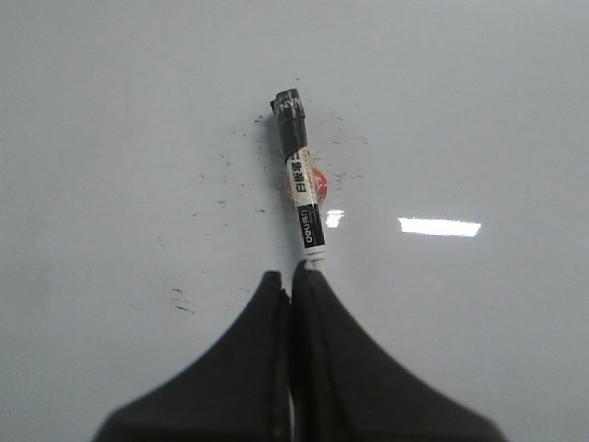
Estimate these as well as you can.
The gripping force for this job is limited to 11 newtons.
Estimate depth: the spot at pixel (479,110). (Unit: centimeters)

33.4 centimeters.

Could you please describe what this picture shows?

A black and white marker lies over a round reddish-orange item on a shiny pale surface, with dark gripper fingers at the bottom of the view.

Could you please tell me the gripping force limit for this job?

The gripping force limit is 11 newtons.

Let me know the depth of the spot at (215,213). (Unit: centimeters)

32.2 centimeters.

What's the distance between the black-and-white marker at pixel (304,197) and the spot at pixel (479,110) in centimeters?

14.9 centimeters.

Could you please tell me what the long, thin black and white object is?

A whiteboard marker

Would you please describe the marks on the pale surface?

The pale surface has scattered small dark smudges and specks.

Range to the black-and-white marker at pixel (304,197) in centimeters?

29.7 centimeters.

